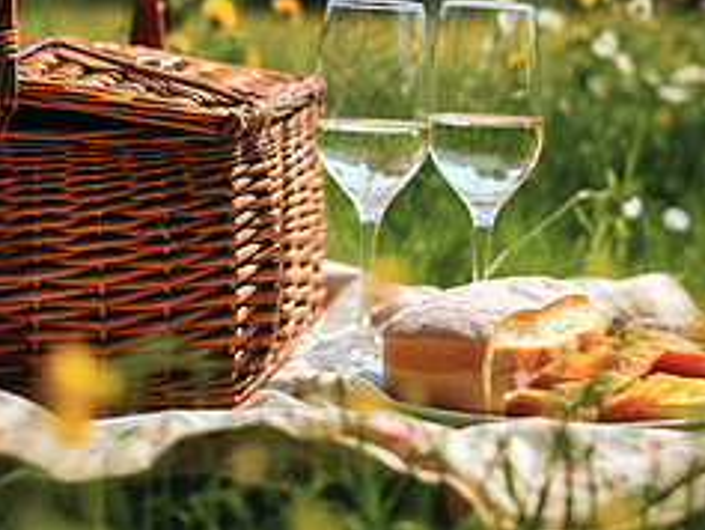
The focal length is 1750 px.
What's the depth of the wine glass at (373, 120) in this frame? Approx. 104.7 cm.
How distant is the wine glass at (373, 120) from the bread roll at (483, 340)? Approx. 15.1 cm.
